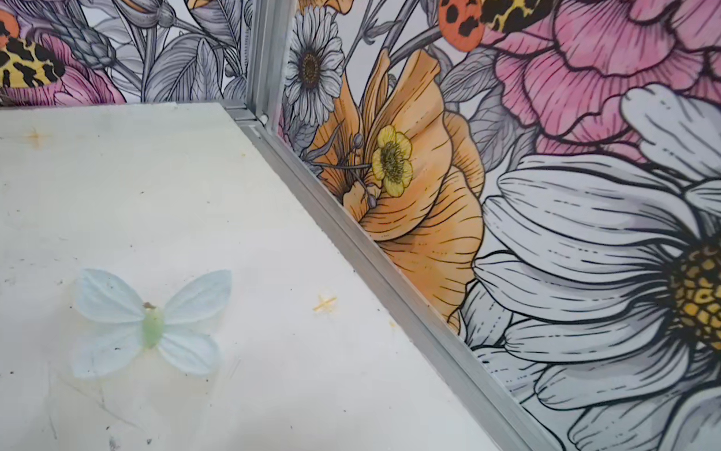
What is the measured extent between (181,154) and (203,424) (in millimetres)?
271

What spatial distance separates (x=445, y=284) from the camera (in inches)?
15.24

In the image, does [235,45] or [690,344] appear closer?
[690,344]

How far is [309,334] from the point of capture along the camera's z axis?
0.880 ft

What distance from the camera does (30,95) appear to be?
0.396 metres

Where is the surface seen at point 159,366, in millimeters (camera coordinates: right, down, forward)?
(-122, 80, 213)

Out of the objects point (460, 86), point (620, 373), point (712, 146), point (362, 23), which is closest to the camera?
point (712, 146)

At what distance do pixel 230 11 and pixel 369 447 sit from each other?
1.572 feet

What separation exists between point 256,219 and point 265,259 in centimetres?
4.9

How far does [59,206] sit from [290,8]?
344 mm

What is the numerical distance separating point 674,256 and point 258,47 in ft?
1.552

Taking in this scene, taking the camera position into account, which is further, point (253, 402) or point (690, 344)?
point (690, 344)

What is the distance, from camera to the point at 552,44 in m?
0.294

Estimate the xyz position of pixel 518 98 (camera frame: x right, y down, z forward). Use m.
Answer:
(0.111, -0.082, 0.315)

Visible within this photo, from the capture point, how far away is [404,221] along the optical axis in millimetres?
416

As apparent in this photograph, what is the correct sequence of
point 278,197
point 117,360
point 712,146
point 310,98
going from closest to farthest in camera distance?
1. point 117,360
2. point 712,146
3. point 278,197
4. point 310,98

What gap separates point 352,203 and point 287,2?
23.6cm

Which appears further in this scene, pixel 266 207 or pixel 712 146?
pixel 266 207

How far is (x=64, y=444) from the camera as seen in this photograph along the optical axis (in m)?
0.165

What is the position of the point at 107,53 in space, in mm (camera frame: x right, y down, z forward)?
(-282, -176, 424)

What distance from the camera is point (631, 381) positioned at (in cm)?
28.1

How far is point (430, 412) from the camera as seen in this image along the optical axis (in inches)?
9.95

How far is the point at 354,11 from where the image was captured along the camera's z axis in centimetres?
42.6
